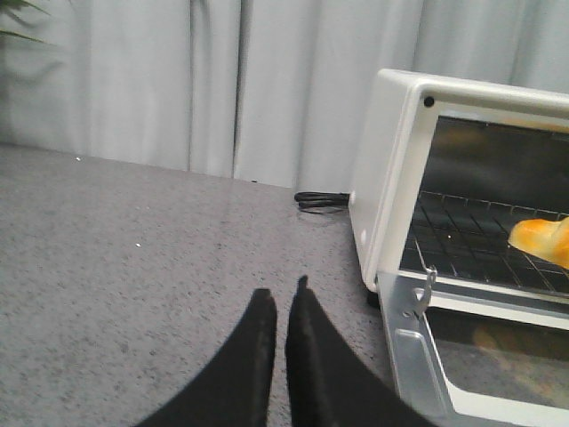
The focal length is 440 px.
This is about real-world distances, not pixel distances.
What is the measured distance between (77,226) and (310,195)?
309 mm

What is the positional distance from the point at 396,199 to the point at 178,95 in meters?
0.449

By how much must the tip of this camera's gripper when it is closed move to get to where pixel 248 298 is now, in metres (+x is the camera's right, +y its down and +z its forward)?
(-0.032, 0.057, 0.270)

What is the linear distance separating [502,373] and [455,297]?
6.2 cm

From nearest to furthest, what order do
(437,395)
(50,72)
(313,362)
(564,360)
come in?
(313,362) → (437,395) → (564,360) → (50,72)

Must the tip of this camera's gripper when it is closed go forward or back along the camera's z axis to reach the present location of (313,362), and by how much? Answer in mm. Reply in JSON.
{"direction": "back", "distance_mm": 38}

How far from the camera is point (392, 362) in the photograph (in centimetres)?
27.7

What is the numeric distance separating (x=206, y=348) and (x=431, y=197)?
0.290 meters

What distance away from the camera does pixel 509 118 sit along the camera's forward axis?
324mm

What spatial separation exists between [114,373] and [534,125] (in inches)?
13.67

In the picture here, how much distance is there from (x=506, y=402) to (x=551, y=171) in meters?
0.276

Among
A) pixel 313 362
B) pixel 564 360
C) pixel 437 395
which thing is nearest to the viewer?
pixel 313 362

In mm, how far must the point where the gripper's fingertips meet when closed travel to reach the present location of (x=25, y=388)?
233

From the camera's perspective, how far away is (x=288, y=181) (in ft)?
2.304

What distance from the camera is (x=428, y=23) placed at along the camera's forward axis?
2.076 feet

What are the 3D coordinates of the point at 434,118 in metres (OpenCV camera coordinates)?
(0.110, -0.057, 0.325)

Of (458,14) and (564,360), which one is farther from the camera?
(458,14)

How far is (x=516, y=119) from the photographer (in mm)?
325

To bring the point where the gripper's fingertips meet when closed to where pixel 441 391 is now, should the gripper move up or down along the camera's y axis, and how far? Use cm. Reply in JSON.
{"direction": "down", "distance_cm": 8.1}

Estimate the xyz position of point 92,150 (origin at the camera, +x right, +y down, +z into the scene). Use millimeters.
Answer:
(-316, -73, 722)

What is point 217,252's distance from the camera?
18.14 inches

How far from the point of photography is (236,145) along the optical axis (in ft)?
2.288

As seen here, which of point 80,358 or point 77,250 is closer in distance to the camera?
point 80,358

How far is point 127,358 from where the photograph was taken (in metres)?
0.301

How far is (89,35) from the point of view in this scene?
26.26 inches

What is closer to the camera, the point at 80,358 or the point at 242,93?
the point at 80,358

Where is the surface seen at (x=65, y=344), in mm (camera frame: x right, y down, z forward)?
(-152, 103, 306)
